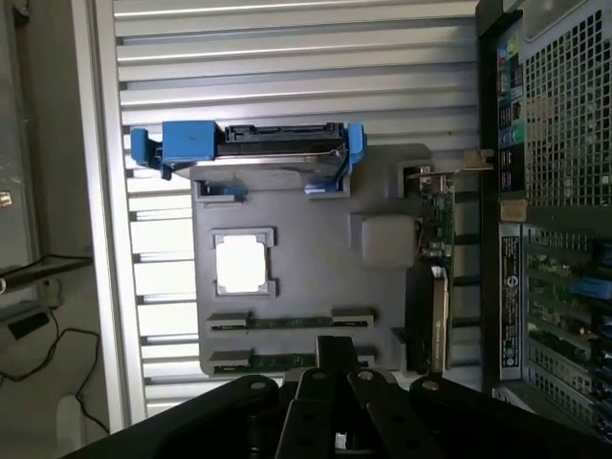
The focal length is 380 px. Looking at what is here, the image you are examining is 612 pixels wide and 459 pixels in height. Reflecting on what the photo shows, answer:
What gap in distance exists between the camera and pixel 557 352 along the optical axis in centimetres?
28.9

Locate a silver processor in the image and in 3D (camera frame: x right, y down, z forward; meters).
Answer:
(241, 264), at (-0.056, 0.027, 0.331)

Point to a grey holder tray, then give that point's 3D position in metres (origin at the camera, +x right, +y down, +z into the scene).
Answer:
(316, 277), at (0.011, 0.040, 0.344)

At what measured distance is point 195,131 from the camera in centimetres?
18.8

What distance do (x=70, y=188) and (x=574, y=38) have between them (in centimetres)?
129.9

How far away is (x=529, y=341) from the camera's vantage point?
0.33 meters

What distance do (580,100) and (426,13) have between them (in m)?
0.17

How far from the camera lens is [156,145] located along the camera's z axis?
7.68 inches

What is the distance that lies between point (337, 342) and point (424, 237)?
0.581ft

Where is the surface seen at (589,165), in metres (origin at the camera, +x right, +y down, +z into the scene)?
(0.170, -0.041, 0.222)

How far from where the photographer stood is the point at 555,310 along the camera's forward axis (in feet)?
0.95

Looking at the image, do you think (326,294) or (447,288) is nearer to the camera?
(447,288)

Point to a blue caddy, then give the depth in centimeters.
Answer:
(249, 147), 19.2 centimeters

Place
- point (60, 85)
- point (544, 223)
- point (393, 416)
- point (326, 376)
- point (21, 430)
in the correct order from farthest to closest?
point (21, 430) → point (60, 85) → point (544, 223) → point (326, 376) → point (393, 416)

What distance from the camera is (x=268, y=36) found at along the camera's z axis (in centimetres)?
34.4

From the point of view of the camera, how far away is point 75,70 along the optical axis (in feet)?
3.77

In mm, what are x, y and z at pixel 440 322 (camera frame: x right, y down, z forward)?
(98, 65, 272)

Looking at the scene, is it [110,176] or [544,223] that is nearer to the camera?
[544,223]

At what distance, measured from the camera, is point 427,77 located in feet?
1.13

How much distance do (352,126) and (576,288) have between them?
0.664ft

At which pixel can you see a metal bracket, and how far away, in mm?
(434, 287), 271 mm
